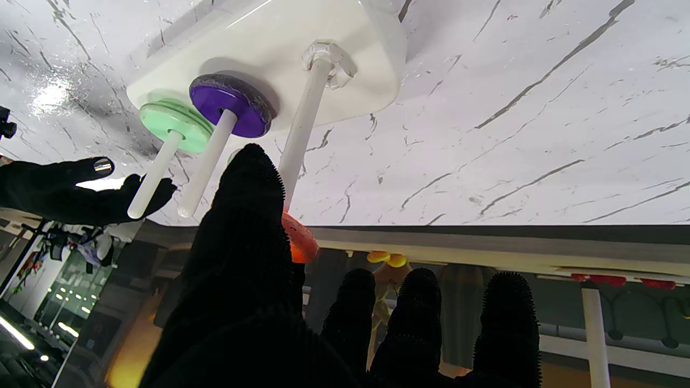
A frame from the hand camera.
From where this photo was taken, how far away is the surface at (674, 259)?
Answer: 432 mm
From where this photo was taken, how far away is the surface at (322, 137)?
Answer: 277 mm
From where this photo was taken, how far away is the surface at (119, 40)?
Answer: 227 mm
